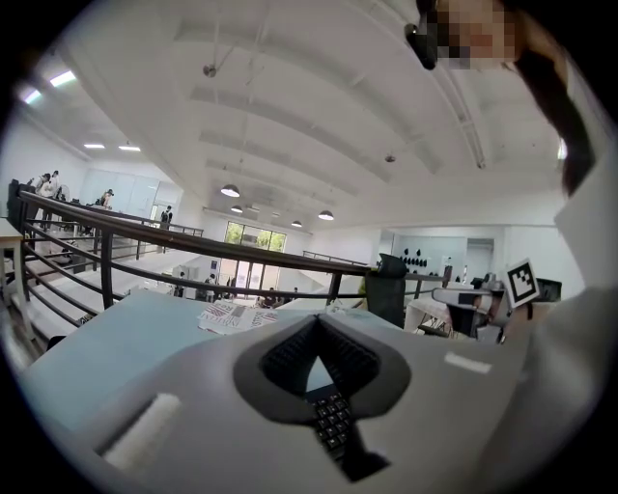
sensor-to-surface at <244, 228> distance:
6.00 meters
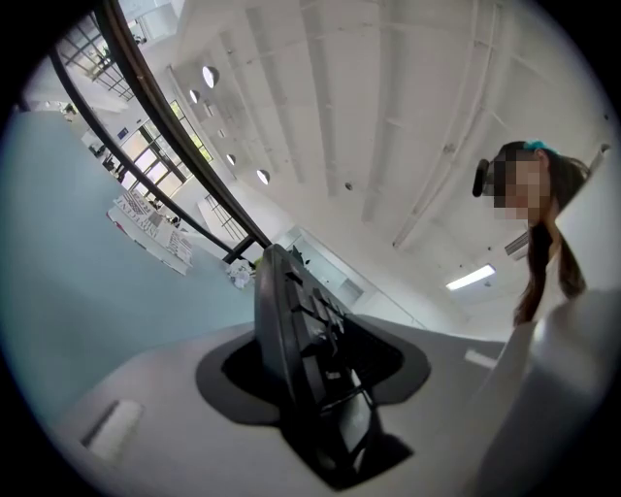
sensor-to-keyboard at pixel <282, 312> distance:
0.08 meters
